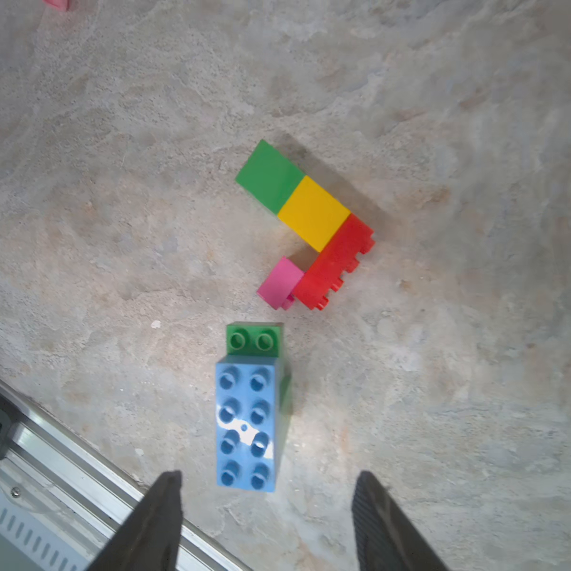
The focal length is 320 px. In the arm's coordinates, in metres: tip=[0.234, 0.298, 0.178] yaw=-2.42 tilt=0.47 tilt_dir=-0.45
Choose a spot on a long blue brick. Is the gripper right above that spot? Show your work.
Long blue brick: pixel (247, 425)
Where the gripper would land: (307, 362)
Error right in the image ~ -0.023 m
Error up in the image ~ -0.011 m
Image right, in the arm's axes = (cos(yaw), sin(yaw)) = (cos(-2.42), sin(-2.42)) = (-0.751, -0.661)
Image up, in the arm's axes = (-sin(yaw), cos(yaw)) = (0.661, -0.751)
Move = error right * image right + error up * image up = -0.023 * (-0.751, -0.661) + (-0.011) * (0.661, -0.751) = (0.010, 0.023) m
New position = tip + move = (0.234, 0.298) + (0.010, 0.023) = (0.244, 0.321) m
Length of the move = sqrt(0.010**2 + 0.023**2) = 0.025 m
Lined up (within 0.02 m)? 0.025 >= 0.02, so no
